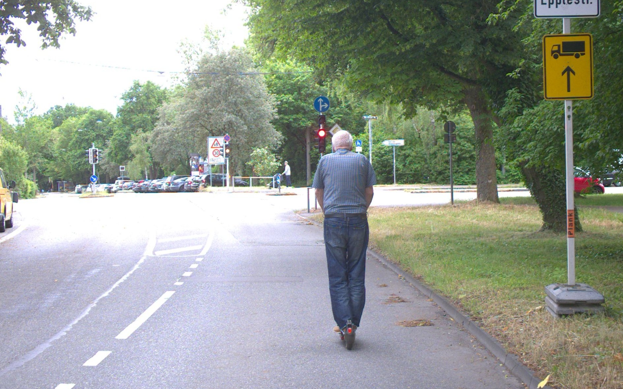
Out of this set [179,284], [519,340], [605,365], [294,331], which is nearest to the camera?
[605,365]

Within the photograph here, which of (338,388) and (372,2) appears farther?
(372,2)

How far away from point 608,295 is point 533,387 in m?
4.31

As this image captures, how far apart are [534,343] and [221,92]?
71.8m

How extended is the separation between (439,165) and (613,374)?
214 ft

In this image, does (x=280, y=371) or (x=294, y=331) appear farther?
(x=294, y=331)

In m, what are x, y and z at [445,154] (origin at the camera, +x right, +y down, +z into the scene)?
(8.62, -2.55, 72.46)

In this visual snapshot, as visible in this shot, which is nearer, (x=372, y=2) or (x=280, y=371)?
(x=280, y=371)

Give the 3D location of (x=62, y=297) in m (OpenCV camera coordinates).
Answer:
(-3.10, 1.28, 14.04)

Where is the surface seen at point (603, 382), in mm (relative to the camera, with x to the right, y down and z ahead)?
(1875, 1204, 7259)

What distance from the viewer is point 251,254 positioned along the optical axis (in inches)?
850

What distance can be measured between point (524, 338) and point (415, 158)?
210 ft

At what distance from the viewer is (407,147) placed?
7285 cm

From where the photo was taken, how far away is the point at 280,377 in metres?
8.52

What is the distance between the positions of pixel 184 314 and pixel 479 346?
3.74 metres

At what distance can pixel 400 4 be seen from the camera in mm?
18963

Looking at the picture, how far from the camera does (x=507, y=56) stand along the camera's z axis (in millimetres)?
18372

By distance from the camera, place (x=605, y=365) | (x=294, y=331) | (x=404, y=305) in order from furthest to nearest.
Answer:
(x=404, y=305), (x=294, y=331), (x=605, y=365)

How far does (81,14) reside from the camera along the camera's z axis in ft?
79.4

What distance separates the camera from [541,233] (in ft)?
68.2

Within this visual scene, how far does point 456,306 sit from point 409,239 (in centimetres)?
905

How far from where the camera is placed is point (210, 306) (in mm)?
13182

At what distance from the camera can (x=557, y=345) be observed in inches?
344
